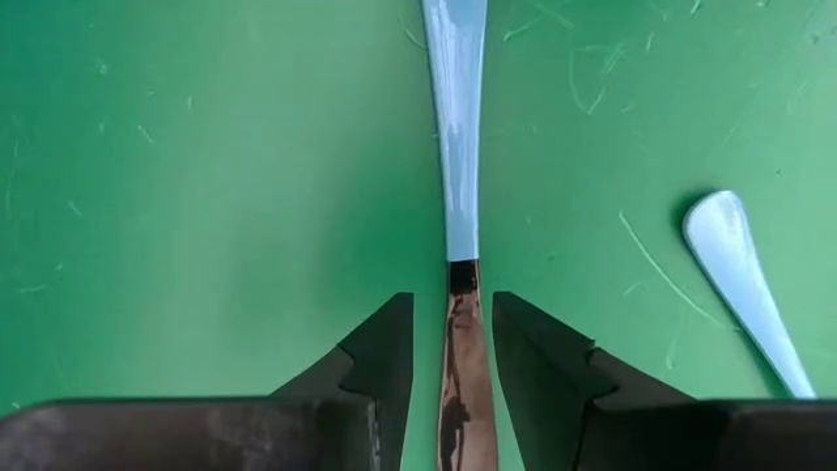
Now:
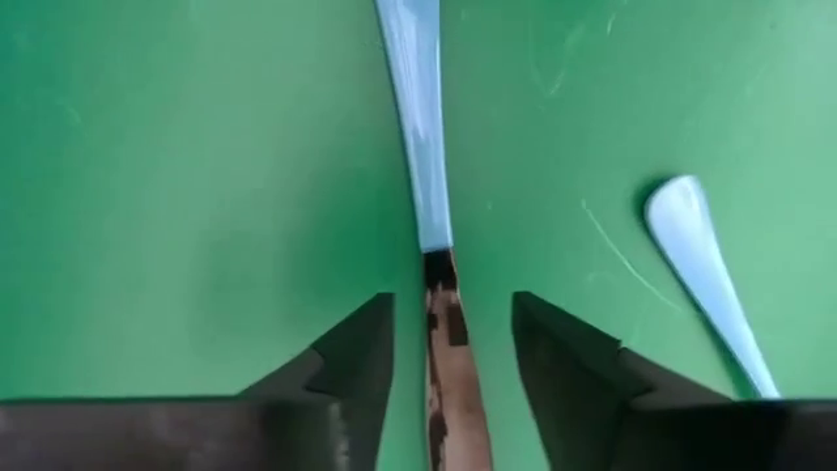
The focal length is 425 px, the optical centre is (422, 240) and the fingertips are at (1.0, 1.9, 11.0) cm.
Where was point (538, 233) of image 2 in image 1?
[574, 244]
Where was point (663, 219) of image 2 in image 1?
[702, 232]
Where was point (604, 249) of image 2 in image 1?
[642, 261]
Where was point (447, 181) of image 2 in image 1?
[479, 190]
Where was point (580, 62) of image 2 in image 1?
[619, 79]
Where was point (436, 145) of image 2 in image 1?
[469, 148]
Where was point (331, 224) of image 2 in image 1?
[361, 229]
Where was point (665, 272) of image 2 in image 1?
[703, 285]
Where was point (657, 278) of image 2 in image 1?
[695, 290]
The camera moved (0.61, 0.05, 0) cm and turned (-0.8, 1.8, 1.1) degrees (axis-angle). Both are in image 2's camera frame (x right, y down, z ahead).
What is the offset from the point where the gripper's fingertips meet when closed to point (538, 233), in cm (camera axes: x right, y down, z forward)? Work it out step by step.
Same point in image 1: (574, 244)
Lens distortion: small
Without the rotation = (574, 244) rotated by (0.8, -1.8, -1.1) degrees = (559, 235)
Shift in x = 559 - 538 = 21 px
Pixels from centre = 559 - 422 = 137 px
Depth = (focal length · move right - pixels from centre · move ahead) / shift = (425 · 0.61 - 137 · 0) / 21 = (259.25 - 0) / 21 = 259.25 / 21 = 12.3 cm
Right of the camera = (x - centre x) · depth / focal length = (538 - 422) · 12.3 / 425 = 3.4 cm
Down from the camera = (y - centre y) · depth / focal length = (233 - 240) · 12.3 / 425 = -0.2 cm
From the fingertips = (right, down, depth) - fingertips = (3.4, -0.2, 12.3) - (1.0, 1.9, 11.0) = (2.4, -2.1, 1.3) cm
Between the fingers? no
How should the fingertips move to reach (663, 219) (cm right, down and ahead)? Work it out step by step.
Same point in image 1: (702, 232)
Lens distortion: small
Without the rotation = (702, 232) rotated by (0.8, -1.8, -1.1) degrees = (683, 221)
Shift in x = 683 - 663 = 20 px
Pixels from centre = 683 - 422 = 261 px
Depth = (focal length · move right - pixels from centre · move ahead) / shift = (425 · 0.61 - 261 · 0) / 20 = (259.25 - 0) / 20 = 259.25 / 20 = 13.0 cm
Right of the camera = (x - centre x) · depth / focal length = (663 - 422) · 13.0 / 425 = 7.4 cm
Down from the camera = (y - centre y) · depth / focal length = (219 - 240) · 13.0 / 425 = -0.6 cm
From the fingertips = (right, down, depth) - fingertips = (7.4, -0.6, 13.0) - (1.0, 1.9, 11.0) = (6.4, -2.5, 2.0) cm
Between the fingers? no
